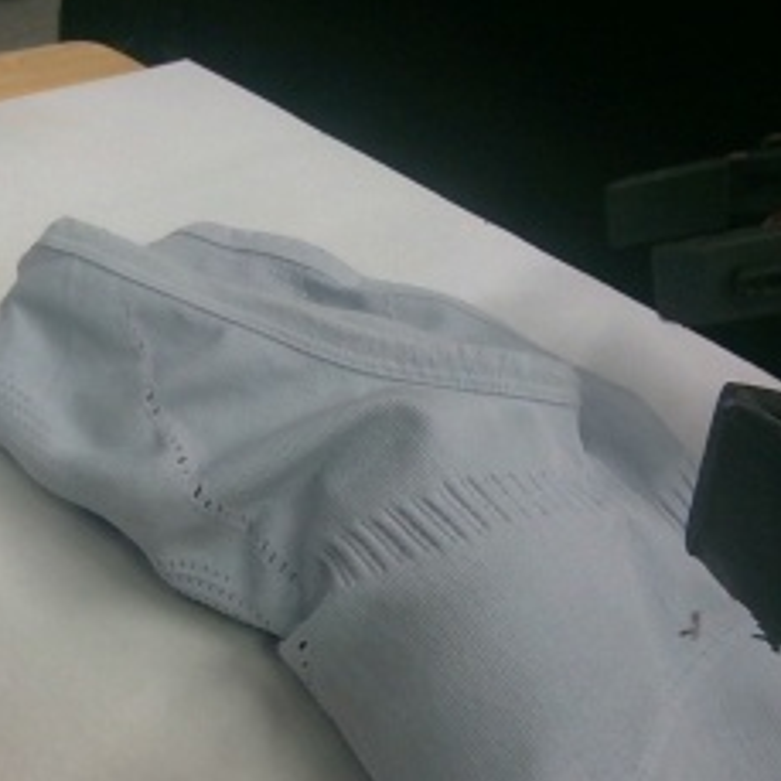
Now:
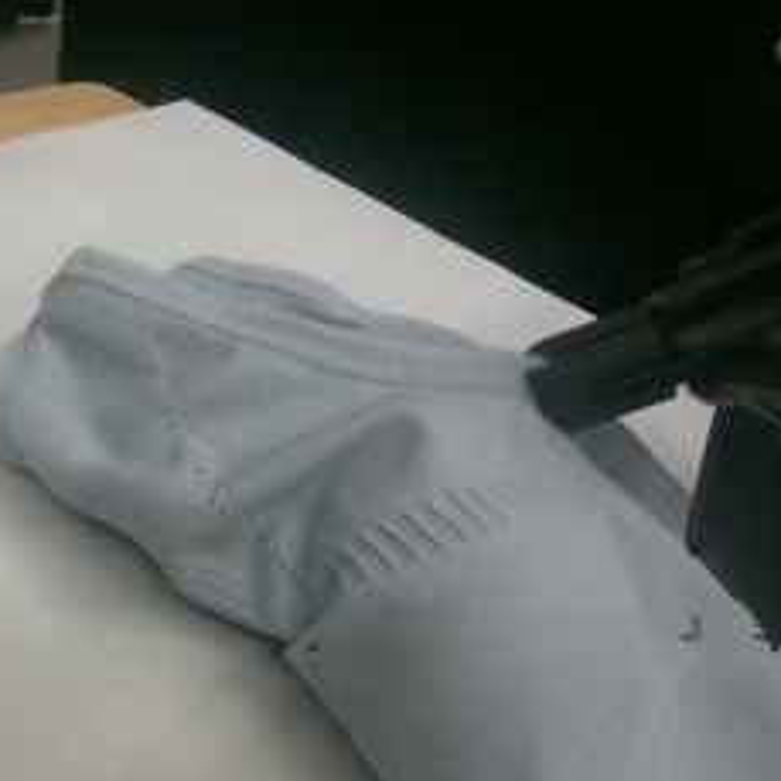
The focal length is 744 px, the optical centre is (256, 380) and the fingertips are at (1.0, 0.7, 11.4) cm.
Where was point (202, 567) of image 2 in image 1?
[190, 561]
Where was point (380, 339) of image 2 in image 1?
[377, 325]
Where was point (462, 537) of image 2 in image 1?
[461, 533]
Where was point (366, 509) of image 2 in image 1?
[360, 502]
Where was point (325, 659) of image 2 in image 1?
[316, 658]
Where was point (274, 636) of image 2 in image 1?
[266, 629]
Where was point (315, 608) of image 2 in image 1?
[307, 603]
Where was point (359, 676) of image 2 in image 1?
[352, 678]
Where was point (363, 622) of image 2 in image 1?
[356, 621]
